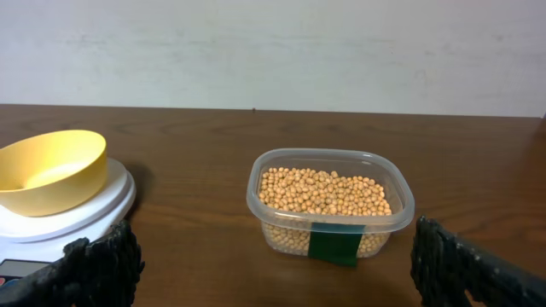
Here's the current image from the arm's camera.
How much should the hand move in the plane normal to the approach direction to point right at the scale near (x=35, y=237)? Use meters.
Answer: Left: 0.235 meters; down: 0.120 meters.
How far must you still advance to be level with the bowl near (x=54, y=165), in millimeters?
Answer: Approx. 225 millimeters.
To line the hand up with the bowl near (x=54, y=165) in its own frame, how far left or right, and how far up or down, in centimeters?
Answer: Left: 26.7 centimeters; down: 8.4 centimeters.
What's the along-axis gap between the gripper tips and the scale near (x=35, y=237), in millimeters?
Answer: Approx. 140 millimeters.
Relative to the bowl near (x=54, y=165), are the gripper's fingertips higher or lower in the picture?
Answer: Lower.
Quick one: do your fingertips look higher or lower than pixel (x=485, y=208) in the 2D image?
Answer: Lower.
